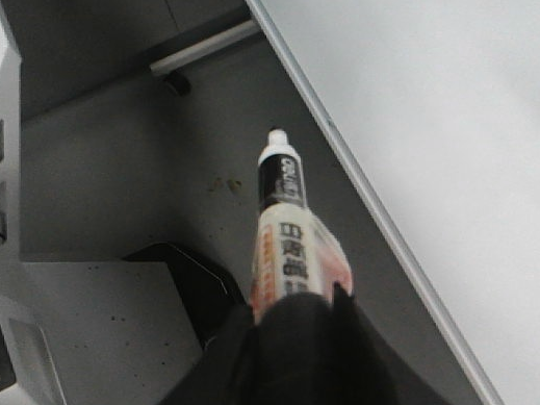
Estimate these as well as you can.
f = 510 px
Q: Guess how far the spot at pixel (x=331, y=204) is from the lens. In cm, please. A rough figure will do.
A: It's roughly 115 centimeters from the lens.
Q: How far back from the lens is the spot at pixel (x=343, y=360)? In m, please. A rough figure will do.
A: I'd say 0.09 meters.
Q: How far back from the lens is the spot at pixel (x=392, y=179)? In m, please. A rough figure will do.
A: Approximately 0.43 meters.
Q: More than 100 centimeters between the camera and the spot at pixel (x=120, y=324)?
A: No.
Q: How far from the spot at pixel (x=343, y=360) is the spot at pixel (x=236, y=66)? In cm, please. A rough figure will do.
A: It comes to 124 centimeters.
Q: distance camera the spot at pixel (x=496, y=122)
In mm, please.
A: It's roughly 347 millimeters from the lens.
